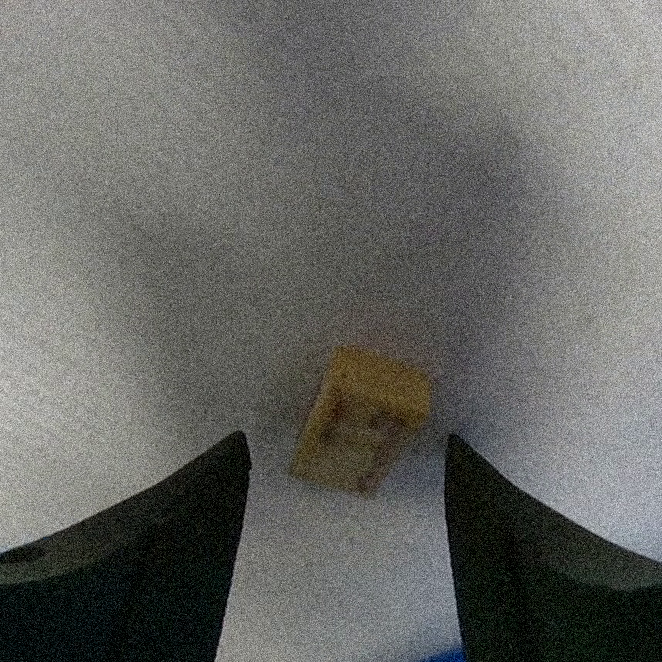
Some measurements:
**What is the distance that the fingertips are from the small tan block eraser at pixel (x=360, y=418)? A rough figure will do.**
1 in.

